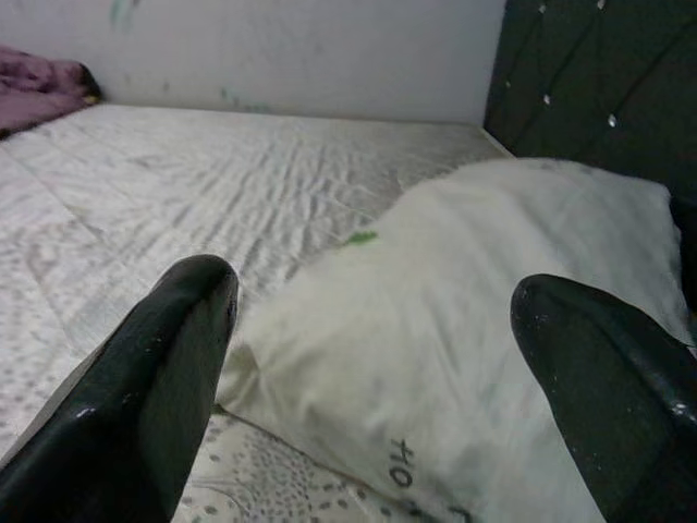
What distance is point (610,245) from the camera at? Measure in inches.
about 14.9 inches

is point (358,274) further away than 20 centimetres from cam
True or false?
true

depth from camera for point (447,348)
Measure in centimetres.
about 28.2 centimetres

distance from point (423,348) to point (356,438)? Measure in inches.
about 3.0 inches

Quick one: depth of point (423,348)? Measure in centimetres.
about 28.7 centimetres

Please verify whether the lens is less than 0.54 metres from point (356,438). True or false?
true

